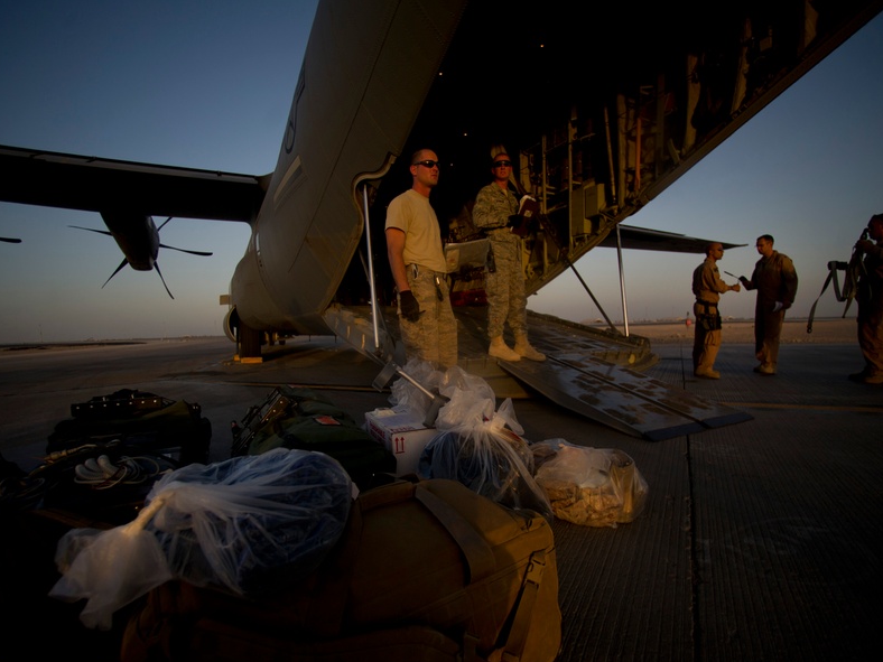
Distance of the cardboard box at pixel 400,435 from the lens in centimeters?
roughly 201 centimetres
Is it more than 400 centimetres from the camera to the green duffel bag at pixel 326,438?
no
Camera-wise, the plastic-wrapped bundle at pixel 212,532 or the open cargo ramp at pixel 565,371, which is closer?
the plastic-wrapped bundle
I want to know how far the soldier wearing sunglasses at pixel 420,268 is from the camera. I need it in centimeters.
roughly 299 centimetres
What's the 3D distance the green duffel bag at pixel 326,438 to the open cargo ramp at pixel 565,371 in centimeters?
roughly 205 centimetres
